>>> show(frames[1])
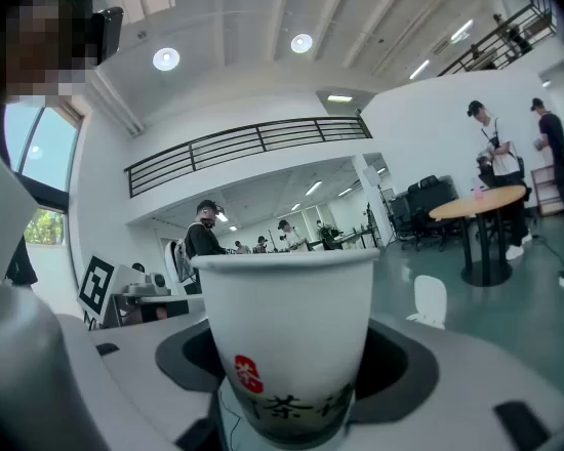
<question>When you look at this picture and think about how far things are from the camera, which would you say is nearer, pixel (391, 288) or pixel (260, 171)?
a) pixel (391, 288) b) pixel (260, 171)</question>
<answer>a) pixel (391, 288)</answer>
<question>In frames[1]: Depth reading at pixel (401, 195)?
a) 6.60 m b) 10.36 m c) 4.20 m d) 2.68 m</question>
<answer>d) 2.68 m</answer>
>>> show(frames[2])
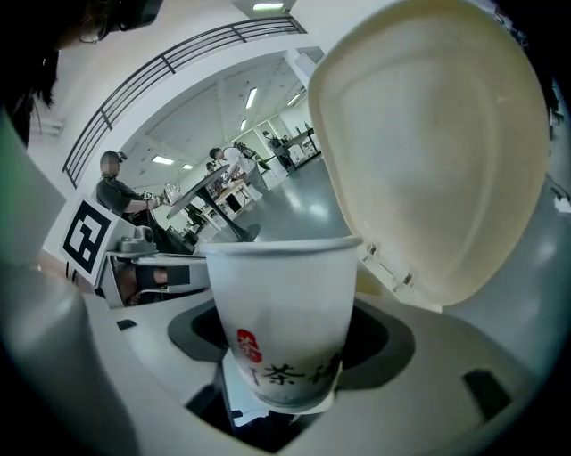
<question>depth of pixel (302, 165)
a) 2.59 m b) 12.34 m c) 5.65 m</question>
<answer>a) 2.59 m</answer>
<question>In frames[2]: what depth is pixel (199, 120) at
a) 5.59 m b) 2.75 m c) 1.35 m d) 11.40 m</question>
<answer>b) 2.75 m</answer>
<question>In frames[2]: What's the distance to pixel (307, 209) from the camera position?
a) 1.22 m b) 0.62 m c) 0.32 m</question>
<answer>a) 1.22 m</answer>
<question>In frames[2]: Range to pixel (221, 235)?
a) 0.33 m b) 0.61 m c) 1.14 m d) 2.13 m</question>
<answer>d) 2.13 m</answer>
